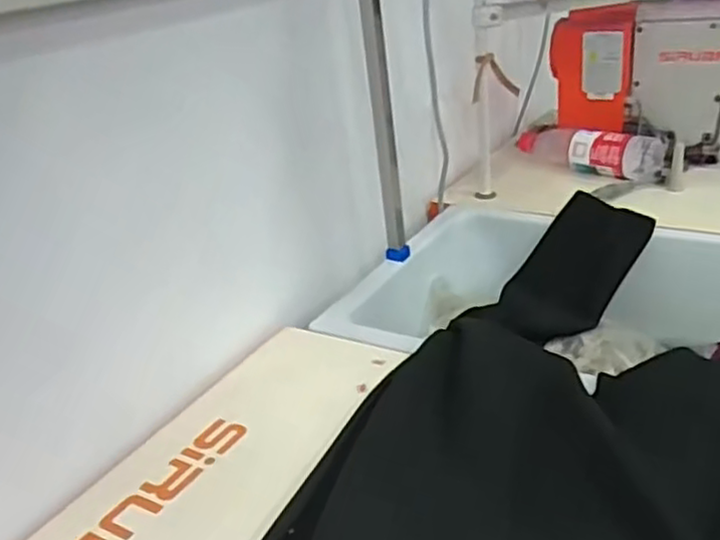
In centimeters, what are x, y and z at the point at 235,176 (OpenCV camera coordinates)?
(-12.4, -9.4, 71.0)

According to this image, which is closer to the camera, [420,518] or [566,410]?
[420,518]

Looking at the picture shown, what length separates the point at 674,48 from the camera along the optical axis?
996 mm

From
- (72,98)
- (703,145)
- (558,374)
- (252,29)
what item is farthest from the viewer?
(703,145)

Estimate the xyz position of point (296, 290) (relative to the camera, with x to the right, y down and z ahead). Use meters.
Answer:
(-0.072, 0.024, 0.813)

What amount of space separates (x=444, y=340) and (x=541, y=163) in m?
0.534

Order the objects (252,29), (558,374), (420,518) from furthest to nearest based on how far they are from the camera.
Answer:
(252,29) → (558,374) → (420,518)

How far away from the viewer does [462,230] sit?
930mm

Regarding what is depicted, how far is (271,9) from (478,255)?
16.04 inches

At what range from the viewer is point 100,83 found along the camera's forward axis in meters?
0.554

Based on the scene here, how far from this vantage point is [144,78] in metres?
0.593

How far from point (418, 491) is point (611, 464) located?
5.39 inches

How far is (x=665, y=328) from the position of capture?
87.1cm

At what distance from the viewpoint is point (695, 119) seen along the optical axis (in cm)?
100.5

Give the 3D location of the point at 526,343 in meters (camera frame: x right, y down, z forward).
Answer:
(0.153, 0.068, 0.640)

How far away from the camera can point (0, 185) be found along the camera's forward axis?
49.2cm

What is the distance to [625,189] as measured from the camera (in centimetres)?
96.6

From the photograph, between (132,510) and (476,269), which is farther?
(476,269)

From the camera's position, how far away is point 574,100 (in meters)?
1.061

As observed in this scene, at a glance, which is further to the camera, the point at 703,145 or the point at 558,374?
the point at 703,145

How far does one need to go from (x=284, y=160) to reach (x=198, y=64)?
0.499ft

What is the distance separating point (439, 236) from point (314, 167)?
0.209 meters

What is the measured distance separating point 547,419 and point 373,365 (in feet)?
0.621
